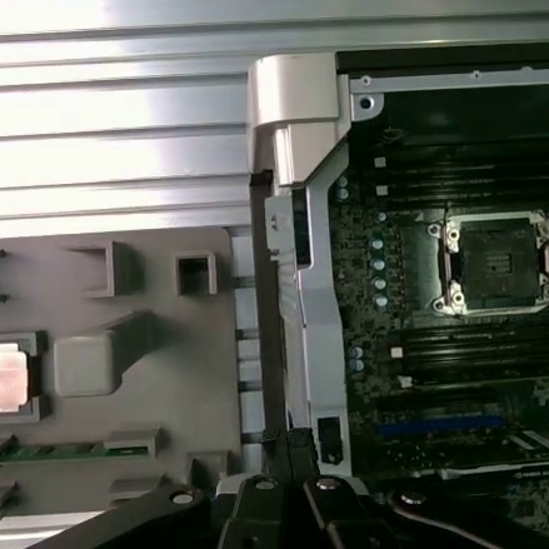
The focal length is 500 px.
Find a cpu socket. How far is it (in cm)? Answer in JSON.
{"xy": [490, 251], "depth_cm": 36.5}
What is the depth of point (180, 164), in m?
0.384
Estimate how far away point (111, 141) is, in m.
0.383
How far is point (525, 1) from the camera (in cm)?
39.4
